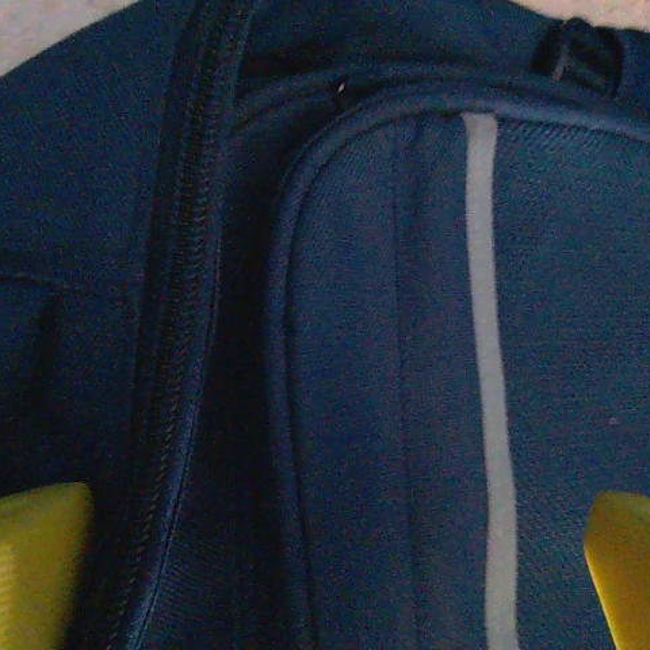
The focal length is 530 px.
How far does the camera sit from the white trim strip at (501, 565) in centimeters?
12.8 centimeters
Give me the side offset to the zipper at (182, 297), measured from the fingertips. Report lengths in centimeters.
Left: 2.8 centimeters
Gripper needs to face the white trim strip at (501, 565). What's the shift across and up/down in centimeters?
Right: 3.9 centimeters, down: 3.8 centimeters
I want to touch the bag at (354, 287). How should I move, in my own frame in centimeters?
Right: 0.2 centimeters, up: 2.8 centimeters, forward: 3.8 centimeters
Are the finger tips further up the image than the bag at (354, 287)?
No
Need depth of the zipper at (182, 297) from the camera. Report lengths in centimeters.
9.2 centimeters
